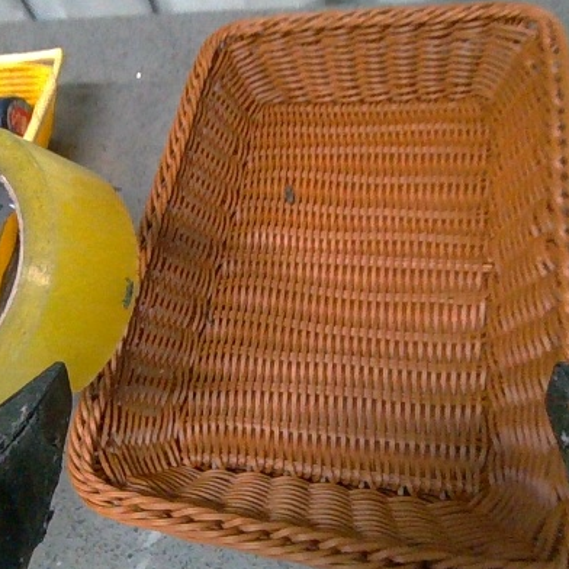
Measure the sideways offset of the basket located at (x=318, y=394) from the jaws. The lateral offset of the basket located at (x=318, y=394) from the gripper fingertips is 1.2 in right.
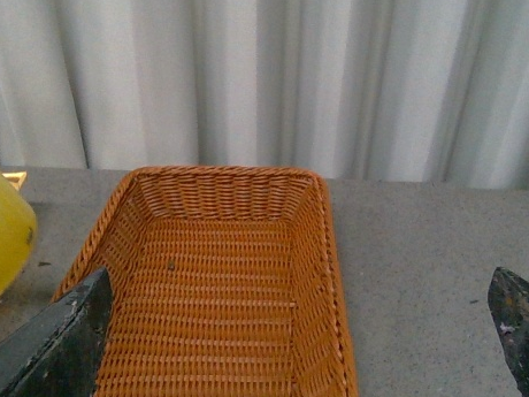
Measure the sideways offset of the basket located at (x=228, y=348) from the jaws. The lateral offset of the basket located at (x=228, y=348) from the gripper fingertips is 1.2 in left.
